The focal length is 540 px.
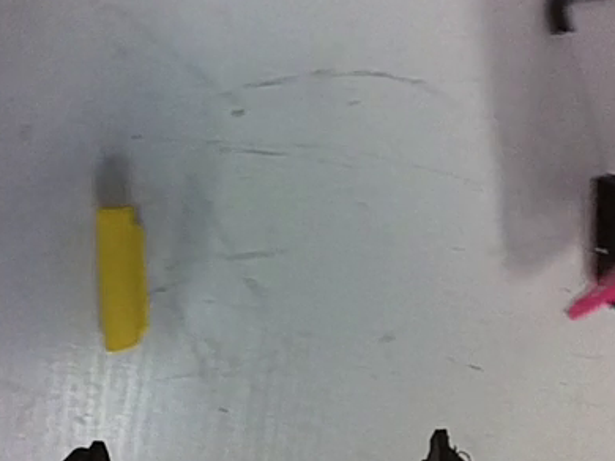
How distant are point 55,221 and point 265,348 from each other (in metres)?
0.08

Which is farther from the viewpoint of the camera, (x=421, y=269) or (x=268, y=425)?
(x=421, y=269)

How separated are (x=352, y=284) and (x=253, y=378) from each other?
5.0cm

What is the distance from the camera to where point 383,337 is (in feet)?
0.69

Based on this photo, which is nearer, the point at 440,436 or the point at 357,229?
the point at 357,229

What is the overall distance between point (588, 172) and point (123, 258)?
25.0 cm

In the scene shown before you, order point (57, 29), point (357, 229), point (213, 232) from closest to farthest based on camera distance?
point (57, 29) → point (213, 232) → point (357, 229)

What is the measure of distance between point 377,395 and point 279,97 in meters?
0.12

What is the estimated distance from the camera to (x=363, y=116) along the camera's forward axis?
7.54 inches

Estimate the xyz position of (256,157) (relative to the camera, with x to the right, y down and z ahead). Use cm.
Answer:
(-1.7, -2.4, 17.2)

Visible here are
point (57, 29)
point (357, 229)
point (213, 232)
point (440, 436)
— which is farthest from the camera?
point (440, 436)

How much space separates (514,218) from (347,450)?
129 millimetres

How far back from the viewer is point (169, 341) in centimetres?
16.5

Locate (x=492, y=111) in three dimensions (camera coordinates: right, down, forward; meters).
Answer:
(0.083, -0.052, 0.226)

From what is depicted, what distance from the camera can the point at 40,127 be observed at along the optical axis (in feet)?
0.45

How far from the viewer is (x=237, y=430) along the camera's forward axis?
0.18 m

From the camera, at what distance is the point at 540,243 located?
25.5 cm

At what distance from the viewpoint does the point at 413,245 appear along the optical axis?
0.693 ft

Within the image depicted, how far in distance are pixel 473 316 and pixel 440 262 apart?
0.04m

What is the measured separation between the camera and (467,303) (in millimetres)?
232

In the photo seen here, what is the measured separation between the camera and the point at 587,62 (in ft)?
0.87

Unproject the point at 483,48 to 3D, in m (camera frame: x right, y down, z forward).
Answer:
(0.079, -0.079, 0.219)

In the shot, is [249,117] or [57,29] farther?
[249,117]
